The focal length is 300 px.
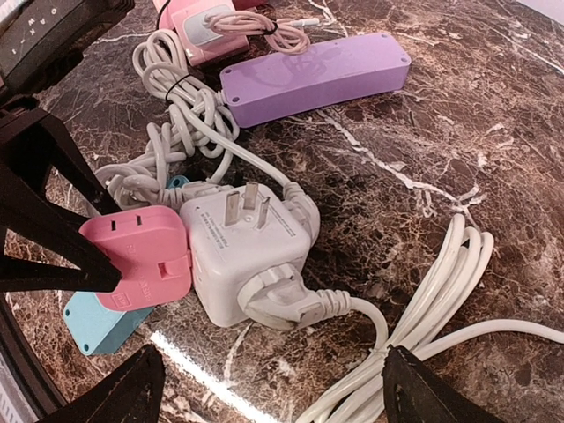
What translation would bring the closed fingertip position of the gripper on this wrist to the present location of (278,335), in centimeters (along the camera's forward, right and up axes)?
(9.9, 0.3, -3.1)

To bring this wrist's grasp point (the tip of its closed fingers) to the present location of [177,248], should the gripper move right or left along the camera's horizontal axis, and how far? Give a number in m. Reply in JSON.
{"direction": "left", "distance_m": 0.046}

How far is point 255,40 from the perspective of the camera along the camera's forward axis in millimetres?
304

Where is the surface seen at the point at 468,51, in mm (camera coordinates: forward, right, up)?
(242, 206, 170)

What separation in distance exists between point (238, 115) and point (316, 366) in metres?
0.192

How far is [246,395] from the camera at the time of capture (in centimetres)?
18.1

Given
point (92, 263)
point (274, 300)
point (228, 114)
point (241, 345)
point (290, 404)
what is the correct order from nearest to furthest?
point (92, 263), point (274, 300), point (290, 404), point (241, 345), point (228, 114)

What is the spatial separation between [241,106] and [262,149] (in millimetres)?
43

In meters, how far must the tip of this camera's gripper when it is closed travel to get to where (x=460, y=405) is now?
0.061

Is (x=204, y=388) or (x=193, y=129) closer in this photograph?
(x=204, y=388)

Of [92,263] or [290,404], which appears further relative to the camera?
[290,404]

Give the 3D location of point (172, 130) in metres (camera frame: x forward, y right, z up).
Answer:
(0.235, -0.084, 0.067)

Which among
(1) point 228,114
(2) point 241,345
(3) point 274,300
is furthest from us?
(1) point 228,114

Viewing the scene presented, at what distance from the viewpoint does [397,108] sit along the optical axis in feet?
0.769

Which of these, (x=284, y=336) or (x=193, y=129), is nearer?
(x=284, y=336)

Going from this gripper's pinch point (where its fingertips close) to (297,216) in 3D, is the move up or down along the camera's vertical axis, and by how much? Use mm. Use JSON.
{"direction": "up", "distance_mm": 50}

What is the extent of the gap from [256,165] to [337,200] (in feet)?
0.213

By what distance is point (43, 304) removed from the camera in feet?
0.799

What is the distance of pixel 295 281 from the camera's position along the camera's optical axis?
0.470ft

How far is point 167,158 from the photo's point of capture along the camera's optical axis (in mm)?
214

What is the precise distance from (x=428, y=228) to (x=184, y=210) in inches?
6.40

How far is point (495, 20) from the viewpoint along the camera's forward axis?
0.827ft

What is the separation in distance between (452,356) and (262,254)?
0.147m

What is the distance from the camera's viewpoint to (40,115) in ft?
0.385

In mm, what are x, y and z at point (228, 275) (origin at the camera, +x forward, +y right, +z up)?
(133, -20, -28)

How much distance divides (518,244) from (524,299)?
4.1 cm

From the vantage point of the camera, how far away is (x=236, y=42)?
24.9 cm
